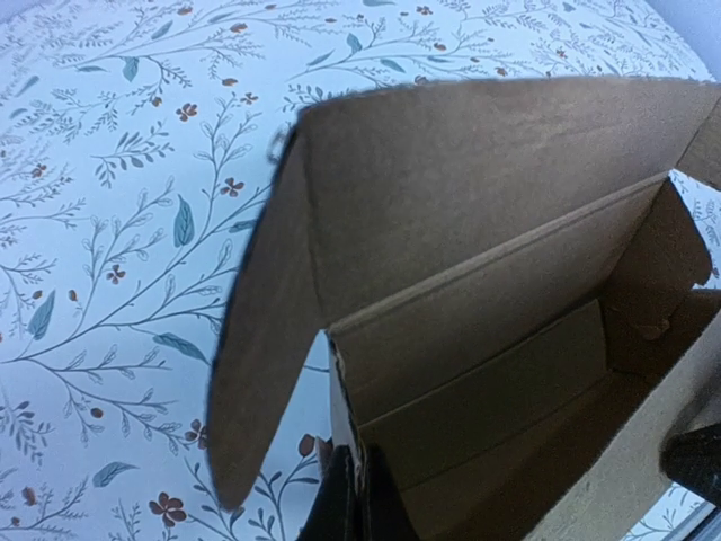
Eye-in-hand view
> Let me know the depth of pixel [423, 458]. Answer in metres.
0.167m
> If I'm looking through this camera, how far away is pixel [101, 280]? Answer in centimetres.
19.2cm
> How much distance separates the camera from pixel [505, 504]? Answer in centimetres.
16.0cm
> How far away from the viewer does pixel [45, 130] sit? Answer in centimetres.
23.0cm
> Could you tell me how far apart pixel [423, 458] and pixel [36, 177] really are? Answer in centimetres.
31.8cm
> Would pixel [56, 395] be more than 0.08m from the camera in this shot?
Yes
